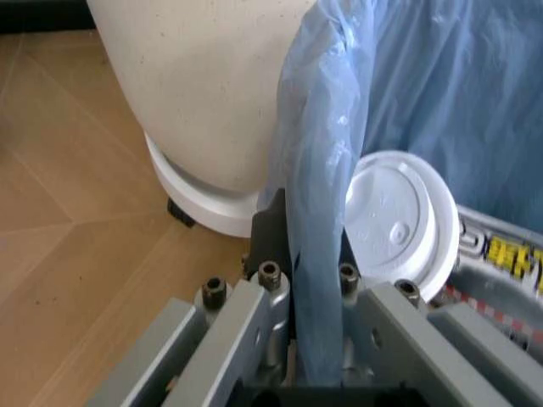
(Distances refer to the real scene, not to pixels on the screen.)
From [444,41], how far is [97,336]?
0.530 metres

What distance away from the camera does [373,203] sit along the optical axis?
0.567ft

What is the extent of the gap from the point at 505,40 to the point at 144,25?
0.832 feet

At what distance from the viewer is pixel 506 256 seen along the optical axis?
0.149 metres

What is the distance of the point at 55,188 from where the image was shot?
54.5 centimetres

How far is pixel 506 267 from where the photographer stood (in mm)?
147

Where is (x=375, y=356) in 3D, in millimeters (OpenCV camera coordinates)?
(31, 33, 80)

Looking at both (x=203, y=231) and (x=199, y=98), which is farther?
(x=203, y=231)

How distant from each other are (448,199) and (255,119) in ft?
0.575

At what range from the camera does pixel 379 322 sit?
7.6 centimetres

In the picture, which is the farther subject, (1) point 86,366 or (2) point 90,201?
(2) point 90,201

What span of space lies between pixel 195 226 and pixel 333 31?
467 mm

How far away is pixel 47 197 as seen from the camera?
1.760 ft

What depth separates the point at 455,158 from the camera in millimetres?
185

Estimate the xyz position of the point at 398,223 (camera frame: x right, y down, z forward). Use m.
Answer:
(0.076, 0.008, 0.163)

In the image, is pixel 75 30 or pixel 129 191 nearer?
pixel 129 191

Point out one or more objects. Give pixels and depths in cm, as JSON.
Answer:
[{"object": "white lid", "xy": [399, 222], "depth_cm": 16.3}]

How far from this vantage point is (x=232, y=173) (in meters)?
0.339
